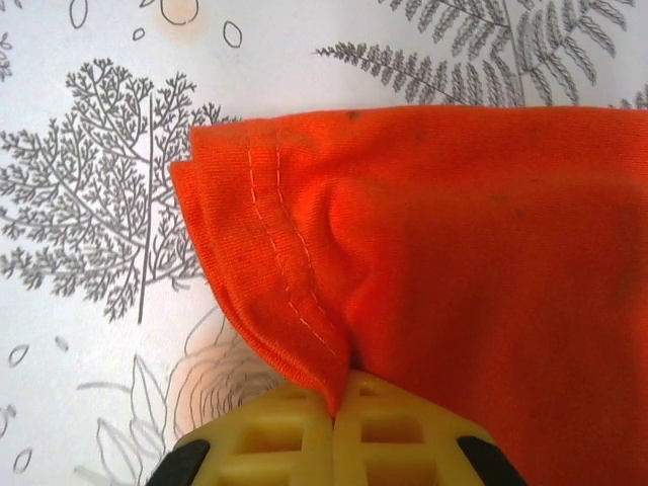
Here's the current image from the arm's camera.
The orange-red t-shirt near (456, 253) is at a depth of 92 mm.
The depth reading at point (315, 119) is 89 mm.
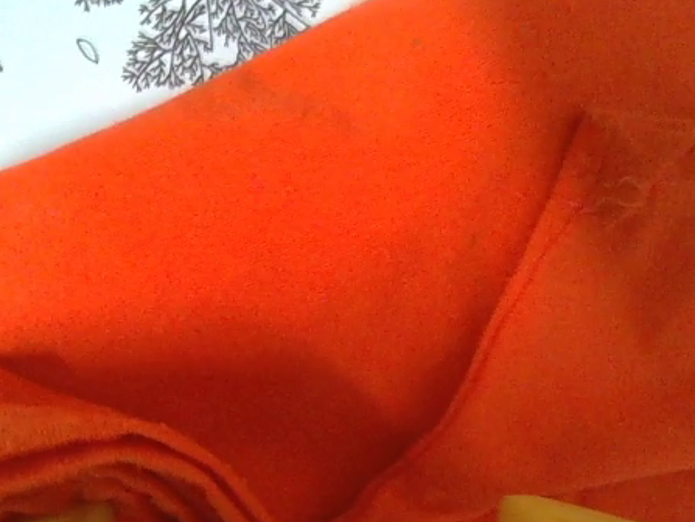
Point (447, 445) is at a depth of 120 mm.
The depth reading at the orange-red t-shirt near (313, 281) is 116 mm.
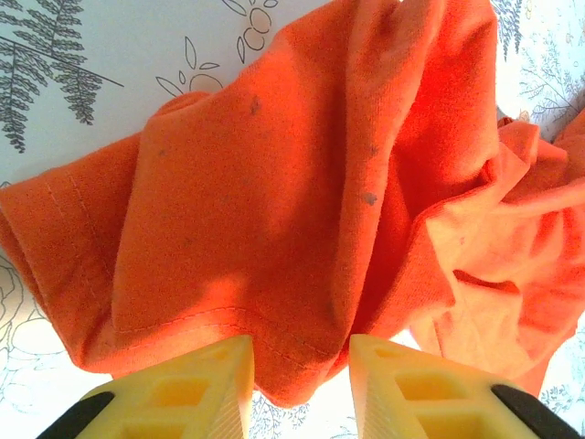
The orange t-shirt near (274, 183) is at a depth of 102 mm.
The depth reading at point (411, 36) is 101 mm.
